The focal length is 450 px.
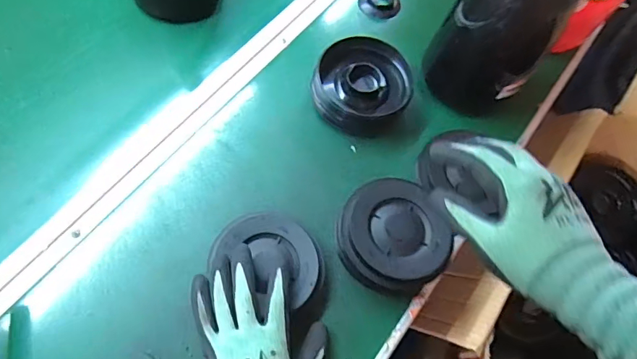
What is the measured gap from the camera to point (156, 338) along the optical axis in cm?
45.0

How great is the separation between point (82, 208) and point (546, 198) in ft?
1.509

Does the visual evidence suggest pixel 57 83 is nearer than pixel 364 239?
No

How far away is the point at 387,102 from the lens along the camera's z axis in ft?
1.891

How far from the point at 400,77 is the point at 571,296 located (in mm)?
366

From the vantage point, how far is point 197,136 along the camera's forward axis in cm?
55.2

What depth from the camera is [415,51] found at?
25.29 inches

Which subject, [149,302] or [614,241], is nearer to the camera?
[149,302]

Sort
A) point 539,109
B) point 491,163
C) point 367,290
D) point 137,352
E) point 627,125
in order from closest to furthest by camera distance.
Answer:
point 491,163 → point 137,352 → point 367,290 → point 539,109 → point 627,125

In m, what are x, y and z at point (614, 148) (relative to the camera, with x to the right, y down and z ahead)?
(0.479, -0.051, 0.765)

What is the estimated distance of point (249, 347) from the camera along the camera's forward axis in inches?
16.02

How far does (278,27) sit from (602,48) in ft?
3.493

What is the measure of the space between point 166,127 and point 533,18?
44.5 centimetres

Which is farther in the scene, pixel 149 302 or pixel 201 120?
pixel 201 120

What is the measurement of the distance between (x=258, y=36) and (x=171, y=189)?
252 mm

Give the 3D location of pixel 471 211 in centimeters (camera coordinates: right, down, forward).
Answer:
(11.3, 2.4, 34.3)

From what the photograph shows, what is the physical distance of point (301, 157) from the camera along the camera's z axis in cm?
56.1

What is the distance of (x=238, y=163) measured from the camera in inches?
21.33

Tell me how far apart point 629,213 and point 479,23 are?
1.410ft

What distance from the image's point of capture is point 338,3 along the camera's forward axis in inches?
26.53

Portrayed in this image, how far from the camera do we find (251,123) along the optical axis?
0.568 metres

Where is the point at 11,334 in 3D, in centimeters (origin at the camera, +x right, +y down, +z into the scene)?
(-30.8, 15.5, 42.5)

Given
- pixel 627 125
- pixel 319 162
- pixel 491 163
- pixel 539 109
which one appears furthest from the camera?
pixel 627 125
